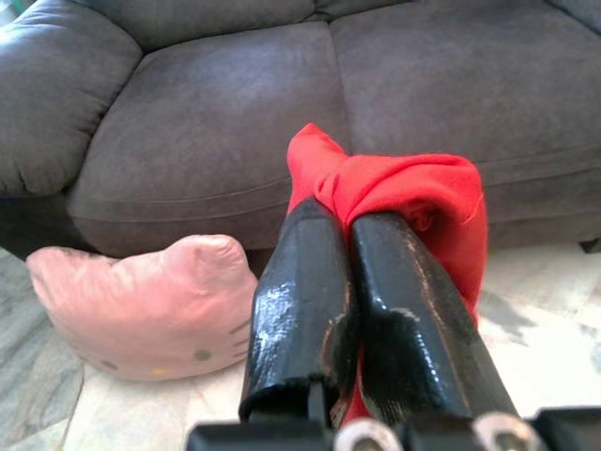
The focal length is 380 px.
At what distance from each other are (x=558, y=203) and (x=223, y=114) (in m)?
0.578

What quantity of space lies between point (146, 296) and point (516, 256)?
79.0 centimetres

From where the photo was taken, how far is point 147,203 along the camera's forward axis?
615mm

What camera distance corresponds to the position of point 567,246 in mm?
864

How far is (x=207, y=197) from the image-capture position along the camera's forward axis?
1.998 ft

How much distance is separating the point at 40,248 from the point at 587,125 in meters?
0.938

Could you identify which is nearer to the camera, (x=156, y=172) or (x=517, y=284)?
(x=156, y=172)

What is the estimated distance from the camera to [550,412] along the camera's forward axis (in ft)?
0.181

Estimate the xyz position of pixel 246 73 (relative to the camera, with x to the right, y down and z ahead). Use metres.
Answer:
(-0.100, -0.268, 0.710)

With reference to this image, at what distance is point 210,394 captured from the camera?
2.507ft

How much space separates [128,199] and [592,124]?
0.715 m

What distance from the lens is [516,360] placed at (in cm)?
71.8

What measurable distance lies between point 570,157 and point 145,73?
80.7 cm

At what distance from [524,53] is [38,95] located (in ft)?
2.644

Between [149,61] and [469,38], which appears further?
[149,61]

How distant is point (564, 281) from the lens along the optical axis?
0.811 metres

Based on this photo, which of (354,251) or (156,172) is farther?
(156,172)

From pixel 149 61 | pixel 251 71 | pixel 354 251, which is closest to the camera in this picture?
pixel 354 251

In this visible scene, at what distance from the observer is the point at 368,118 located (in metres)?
0.610

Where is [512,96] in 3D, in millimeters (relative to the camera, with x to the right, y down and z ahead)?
(322, -182, 574)

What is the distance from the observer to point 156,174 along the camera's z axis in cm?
61.2

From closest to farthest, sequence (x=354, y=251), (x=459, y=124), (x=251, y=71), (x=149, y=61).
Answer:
(x=354, y=251) < (x=459, y=124) < (x=251, y=71) < (x=149, y=61)

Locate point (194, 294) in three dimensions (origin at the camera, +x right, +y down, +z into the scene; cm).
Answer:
(-17.4, 12.9, 62.8)
